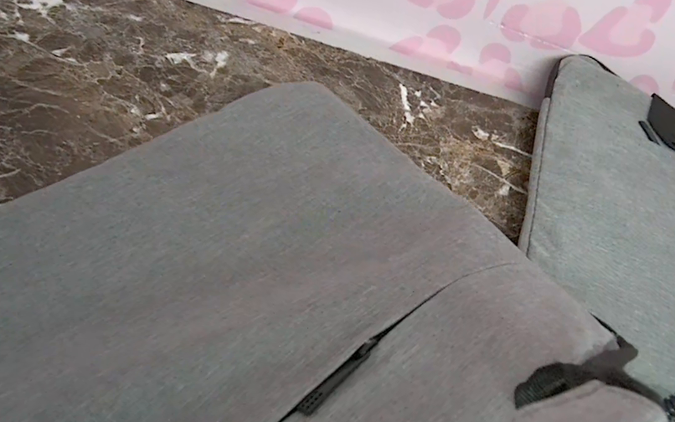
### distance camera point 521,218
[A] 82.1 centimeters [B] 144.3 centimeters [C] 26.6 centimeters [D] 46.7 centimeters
[D]

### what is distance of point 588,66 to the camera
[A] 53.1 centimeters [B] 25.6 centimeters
[A]

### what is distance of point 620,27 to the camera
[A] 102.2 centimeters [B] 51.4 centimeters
[B]

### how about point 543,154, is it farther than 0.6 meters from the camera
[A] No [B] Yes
[A]

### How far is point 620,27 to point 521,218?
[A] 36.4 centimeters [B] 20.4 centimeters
[B]

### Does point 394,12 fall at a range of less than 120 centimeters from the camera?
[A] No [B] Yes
[B]

